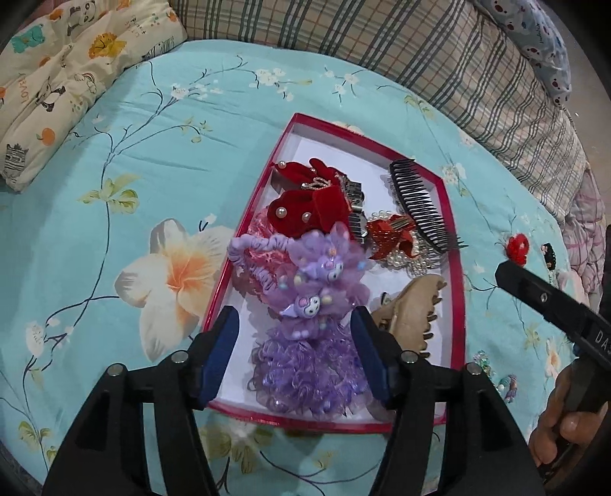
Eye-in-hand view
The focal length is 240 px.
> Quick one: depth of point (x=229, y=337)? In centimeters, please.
It's about 10.0 cm away.
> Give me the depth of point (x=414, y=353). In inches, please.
Estimated at 2.9 in.
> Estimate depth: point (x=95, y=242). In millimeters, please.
146 mm, roughly.
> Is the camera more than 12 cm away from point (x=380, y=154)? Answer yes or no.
yes
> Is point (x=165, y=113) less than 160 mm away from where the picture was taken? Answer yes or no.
no
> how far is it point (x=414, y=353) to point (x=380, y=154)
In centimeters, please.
Approximately 24.9 cm.
